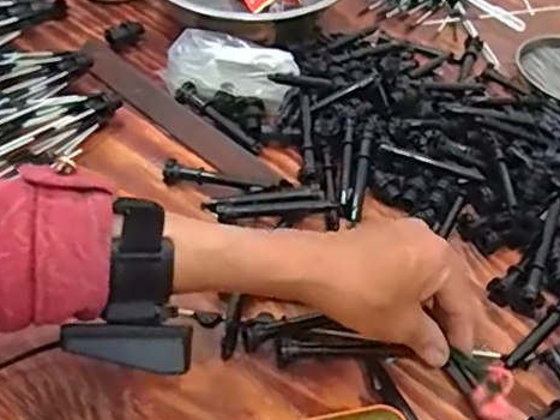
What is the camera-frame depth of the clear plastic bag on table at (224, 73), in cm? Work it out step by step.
Opposite edges: (172, 43), (299, 73)
Actual size across the view ≈ 12.1 cm
Size in pixels = √((299 - 172)² + (73 - 43)²) = 130 px
Focal length ≈ 670 px
Distance from the camera = focal length · actual size / size in pixels = 670 · 12.1 / 130 = 62.4 cm
